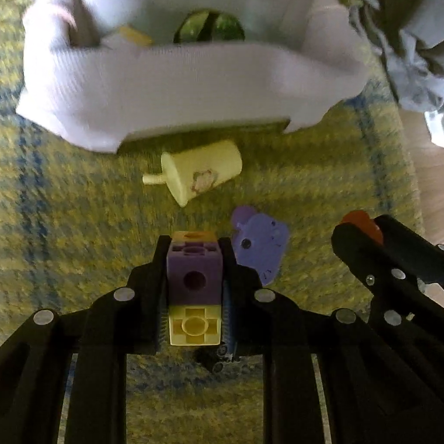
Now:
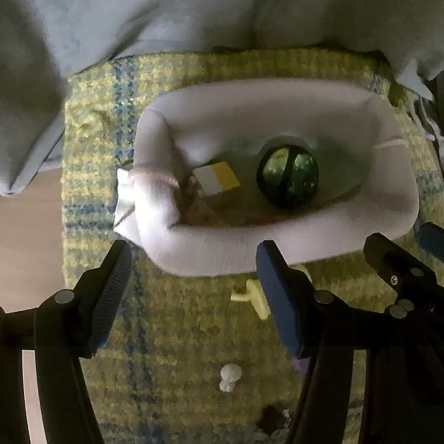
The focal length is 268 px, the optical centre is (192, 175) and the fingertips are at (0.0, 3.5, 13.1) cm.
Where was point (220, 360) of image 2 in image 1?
[136, 266]
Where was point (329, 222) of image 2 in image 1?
[252, 54]
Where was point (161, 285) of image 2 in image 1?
[64, 170]
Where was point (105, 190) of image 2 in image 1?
[13, 75]
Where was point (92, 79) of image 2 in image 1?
out of view
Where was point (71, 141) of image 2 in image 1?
out of view
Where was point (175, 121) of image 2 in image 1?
out of view
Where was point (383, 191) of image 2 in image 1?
[320, 51]
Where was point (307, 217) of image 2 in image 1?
[223, 44]
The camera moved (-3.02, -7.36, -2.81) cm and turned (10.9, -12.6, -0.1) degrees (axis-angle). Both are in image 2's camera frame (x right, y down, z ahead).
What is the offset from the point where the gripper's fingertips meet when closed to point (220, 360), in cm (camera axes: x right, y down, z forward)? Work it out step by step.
Match in image 1: (136, 266)
Lens distortion: too large to triangulate
Depth ≈ 22.1 cm
Right of the camera ≈ 2.9 cm
Down from the camera ≈ 18.6 cm
Offset = (right, down, depth) − fingertips = (2.9, 18.6, 22.1) − (0.0, 3.5, 13.1) = (2.9, 15.1, 9.0) cm
Between the fingers? no
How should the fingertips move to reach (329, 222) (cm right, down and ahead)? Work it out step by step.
Match in image 1: (252, 54)
Lens distortion: too large to triangulate
Depth ≈ 16.2 cm
Right of the camera ≈ 9.3 cm
Down from the camera ≈ 3.2 cm
Offset = (right, down, depth) − fingertips = (9.3, 3.2, 16.2) − (0.0, 3.5, 13.1) = (9.3, -0.3, 3.1) cm
Between the fingers? no
